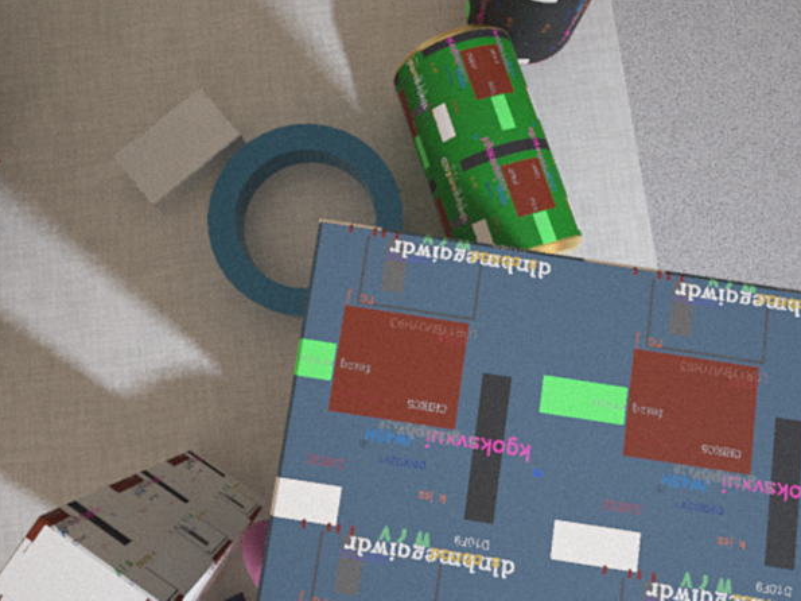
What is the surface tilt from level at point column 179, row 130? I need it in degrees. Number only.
0
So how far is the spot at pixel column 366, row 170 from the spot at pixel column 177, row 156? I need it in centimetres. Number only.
10
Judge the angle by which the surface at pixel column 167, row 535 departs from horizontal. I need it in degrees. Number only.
90
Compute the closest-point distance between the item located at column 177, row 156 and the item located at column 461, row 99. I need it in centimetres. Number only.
9
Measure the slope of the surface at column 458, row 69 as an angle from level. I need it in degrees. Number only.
10
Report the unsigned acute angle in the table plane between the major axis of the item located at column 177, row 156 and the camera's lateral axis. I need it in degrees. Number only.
41
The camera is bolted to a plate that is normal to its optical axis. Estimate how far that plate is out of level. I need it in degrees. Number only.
6
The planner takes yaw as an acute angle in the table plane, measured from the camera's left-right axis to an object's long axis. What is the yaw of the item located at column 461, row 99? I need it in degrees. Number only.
72
